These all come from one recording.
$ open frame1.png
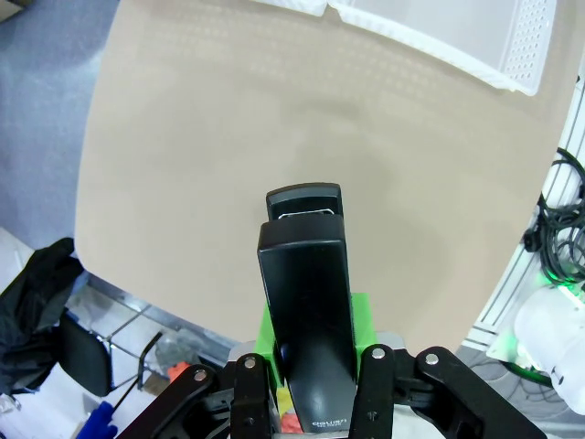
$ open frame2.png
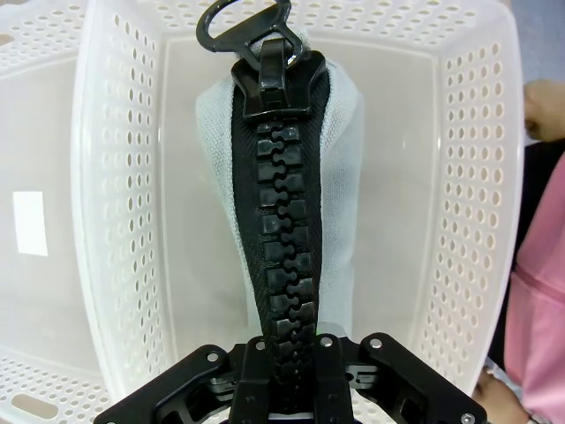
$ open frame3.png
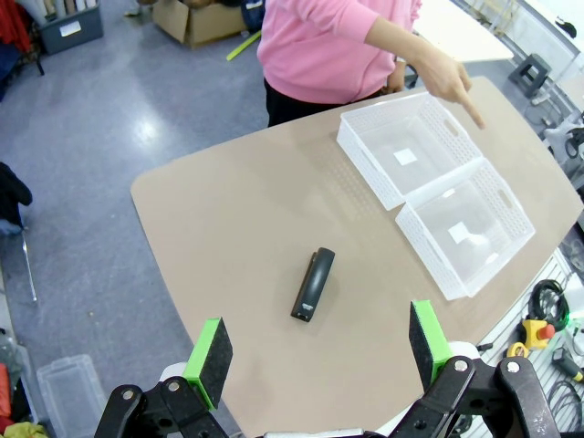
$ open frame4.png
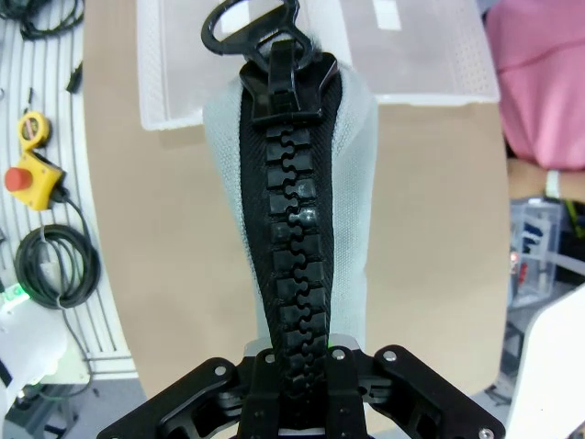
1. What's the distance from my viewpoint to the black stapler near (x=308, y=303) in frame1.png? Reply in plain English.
106 mm or so.
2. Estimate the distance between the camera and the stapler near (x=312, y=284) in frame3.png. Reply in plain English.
511 mm from the camera.
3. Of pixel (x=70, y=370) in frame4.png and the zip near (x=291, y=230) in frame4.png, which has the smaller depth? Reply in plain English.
The closer one is the zip near (x=291, y=230) in frame4.png.
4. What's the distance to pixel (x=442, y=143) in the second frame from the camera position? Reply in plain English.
It's about 187 mm away.
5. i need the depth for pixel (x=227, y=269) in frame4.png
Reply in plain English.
400 mm.
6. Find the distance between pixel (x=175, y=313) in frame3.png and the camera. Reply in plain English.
About 1332 mm from the camera.
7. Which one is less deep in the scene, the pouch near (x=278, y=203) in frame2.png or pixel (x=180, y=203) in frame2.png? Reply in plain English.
It looks like the pouch near (x=278, y=203) in frame2.png is nearer.
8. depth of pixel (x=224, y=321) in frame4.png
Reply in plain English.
Approximately 407 mm.
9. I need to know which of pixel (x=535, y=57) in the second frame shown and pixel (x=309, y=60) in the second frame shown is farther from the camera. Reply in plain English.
Pixel (x=535, y=57) in the second frame shown sits farther back.
